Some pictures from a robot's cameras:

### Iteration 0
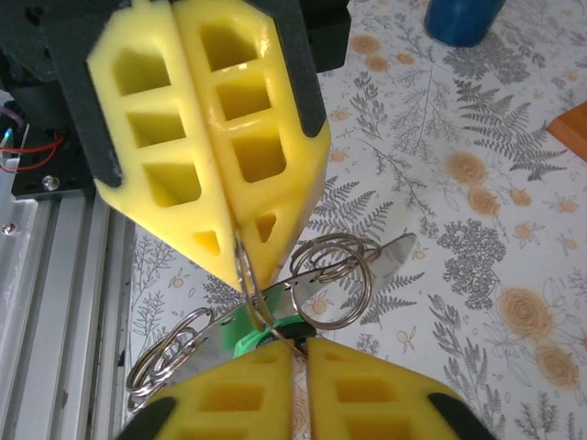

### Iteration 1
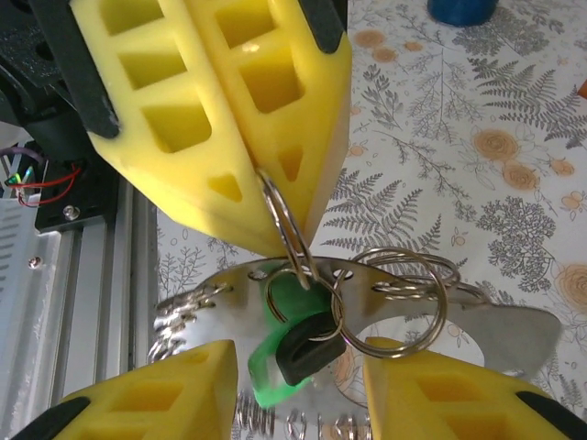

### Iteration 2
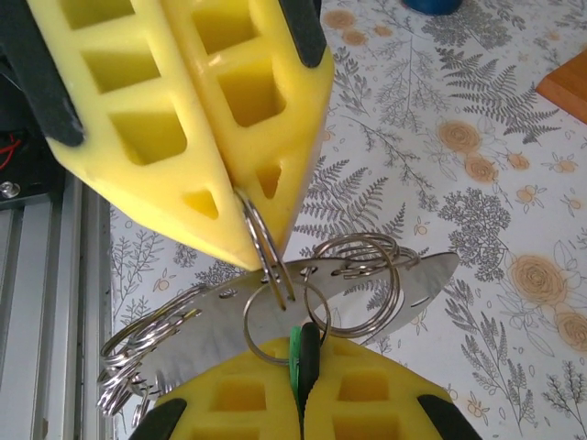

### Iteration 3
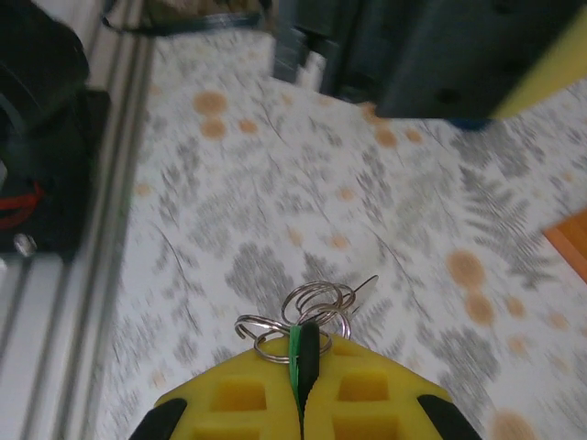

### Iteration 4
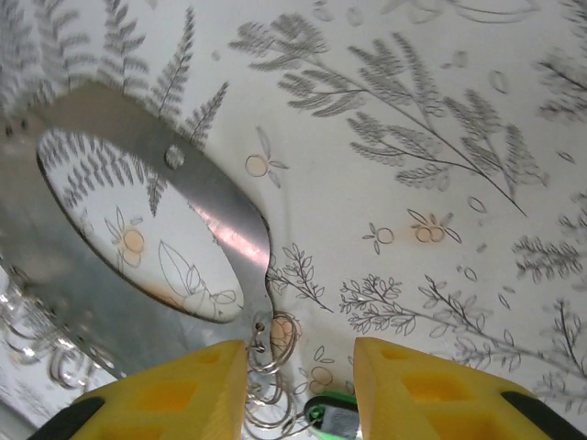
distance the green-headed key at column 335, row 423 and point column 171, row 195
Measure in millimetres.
113 mm
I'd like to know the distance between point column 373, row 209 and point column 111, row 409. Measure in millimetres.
92 mm
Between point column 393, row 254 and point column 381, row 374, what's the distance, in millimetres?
60 mm
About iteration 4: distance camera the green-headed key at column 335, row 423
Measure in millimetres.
142 mm
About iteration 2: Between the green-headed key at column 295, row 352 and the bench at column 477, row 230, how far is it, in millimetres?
258 mm
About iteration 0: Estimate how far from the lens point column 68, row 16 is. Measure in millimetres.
73 mm
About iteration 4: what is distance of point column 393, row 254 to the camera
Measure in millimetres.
124 mm
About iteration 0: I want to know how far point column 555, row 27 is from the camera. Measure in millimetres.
496 mm
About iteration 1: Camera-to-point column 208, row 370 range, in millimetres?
73 mm
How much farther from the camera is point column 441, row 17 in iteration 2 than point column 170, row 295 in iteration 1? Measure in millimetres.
165 mm
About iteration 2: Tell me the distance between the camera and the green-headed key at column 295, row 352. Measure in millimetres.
78 mm
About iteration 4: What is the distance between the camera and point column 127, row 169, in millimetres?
147 mm
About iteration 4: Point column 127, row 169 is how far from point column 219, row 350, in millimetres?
97 mm
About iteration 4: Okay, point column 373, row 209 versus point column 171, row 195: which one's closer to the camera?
Point column 373, row 209
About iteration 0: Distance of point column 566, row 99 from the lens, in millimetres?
418 mm
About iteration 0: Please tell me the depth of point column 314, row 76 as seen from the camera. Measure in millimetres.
77 mm
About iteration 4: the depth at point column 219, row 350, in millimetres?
83 mm
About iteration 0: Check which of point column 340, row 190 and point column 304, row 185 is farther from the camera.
Point column 340, row 190
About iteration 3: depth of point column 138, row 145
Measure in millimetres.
365 mm
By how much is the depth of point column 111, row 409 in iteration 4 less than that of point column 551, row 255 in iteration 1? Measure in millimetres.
208 mm
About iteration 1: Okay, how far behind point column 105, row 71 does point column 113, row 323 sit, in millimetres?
206 mm
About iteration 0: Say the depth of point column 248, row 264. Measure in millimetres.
77 mm
